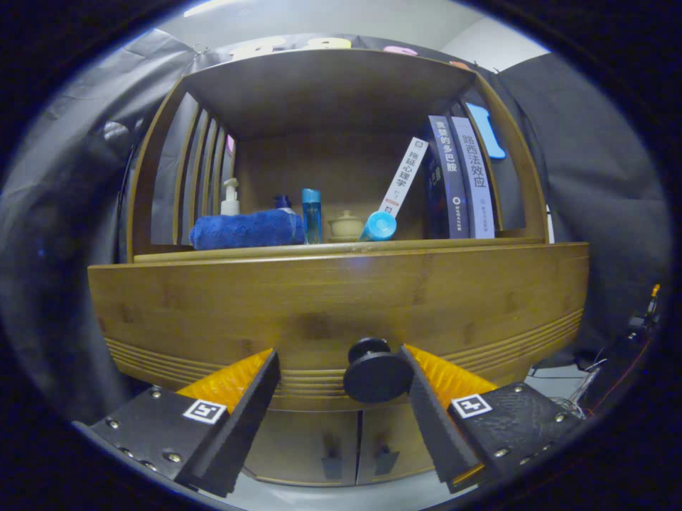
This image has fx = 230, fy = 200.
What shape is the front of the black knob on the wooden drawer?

The front of the knob is round.

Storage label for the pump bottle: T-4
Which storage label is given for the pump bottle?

The pump bottle's storage label is T-4.

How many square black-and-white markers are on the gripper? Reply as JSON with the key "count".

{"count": 2}

In the actual world, the round black drawer knob at pixel [375, 372] is how far from the spot at pixel [446, 245], in inches?

6.2 inches

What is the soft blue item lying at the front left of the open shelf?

A rolled-up towel

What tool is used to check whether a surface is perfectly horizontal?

A spirit level

